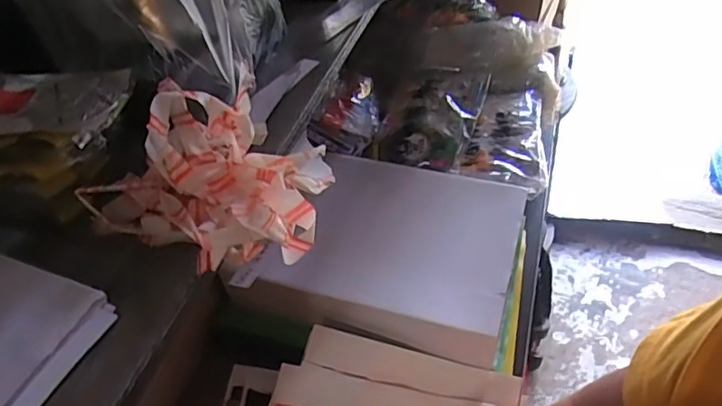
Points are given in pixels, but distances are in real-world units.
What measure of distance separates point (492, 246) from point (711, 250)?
4.349 ft

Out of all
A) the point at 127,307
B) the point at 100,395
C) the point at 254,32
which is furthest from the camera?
the point at 254,32

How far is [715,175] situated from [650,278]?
2.686ft

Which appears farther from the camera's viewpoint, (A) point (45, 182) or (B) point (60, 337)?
(A) point (45, 182)

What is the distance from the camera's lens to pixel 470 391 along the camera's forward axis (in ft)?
1.796

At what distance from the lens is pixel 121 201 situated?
1.250 feet

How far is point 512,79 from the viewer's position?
2.718 feet

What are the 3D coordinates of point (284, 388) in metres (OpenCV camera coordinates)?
(-0.075, 0.180, 0.555)

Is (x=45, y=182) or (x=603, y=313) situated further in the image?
(x=603, y=313)

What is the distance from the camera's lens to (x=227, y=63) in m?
0.420

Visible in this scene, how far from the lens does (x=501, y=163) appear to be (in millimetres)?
698

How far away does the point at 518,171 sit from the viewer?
26.96 inches

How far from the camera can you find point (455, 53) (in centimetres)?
82.3

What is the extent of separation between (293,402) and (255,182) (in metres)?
0.269

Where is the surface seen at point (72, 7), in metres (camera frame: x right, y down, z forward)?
(-0.221, -0.150, 0.437)

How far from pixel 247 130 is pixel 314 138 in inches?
13.17

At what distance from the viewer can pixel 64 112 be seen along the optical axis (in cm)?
38.9

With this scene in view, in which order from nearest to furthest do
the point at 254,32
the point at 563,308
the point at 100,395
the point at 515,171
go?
the point at 100,395 < the point at 254,32 < the point at 515,171 < the point at 563,308

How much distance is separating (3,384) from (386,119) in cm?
56.8

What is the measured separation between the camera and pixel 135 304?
335 millimetres

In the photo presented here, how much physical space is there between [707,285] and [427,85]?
122.0 centimetres

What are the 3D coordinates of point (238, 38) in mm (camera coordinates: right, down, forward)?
(-94, -126, 437)

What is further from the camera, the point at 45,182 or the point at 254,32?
the point at 254,32
